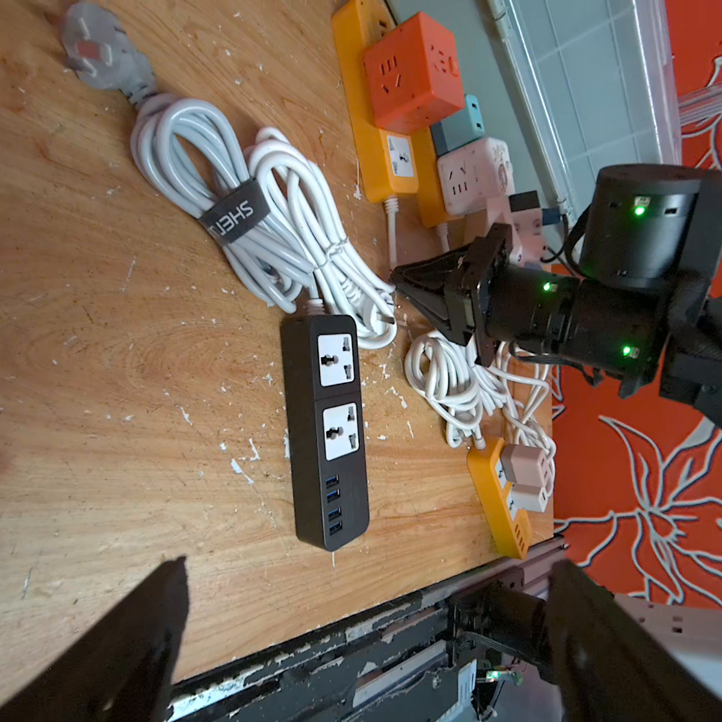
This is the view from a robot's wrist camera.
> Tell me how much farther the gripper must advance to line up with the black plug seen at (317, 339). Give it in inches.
7.7 in
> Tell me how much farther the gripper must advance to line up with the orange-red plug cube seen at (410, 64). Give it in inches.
12.6 in
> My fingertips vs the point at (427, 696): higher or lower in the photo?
higher
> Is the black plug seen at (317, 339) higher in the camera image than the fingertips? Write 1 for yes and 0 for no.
1
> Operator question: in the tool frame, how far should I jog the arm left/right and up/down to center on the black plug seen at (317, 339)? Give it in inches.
left 1.2 in, down 1.4 in
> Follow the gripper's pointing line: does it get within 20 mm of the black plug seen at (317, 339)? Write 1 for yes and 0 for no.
0
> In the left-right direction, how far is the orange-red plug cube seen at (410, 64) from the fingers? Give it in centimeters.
right 3.8 cm
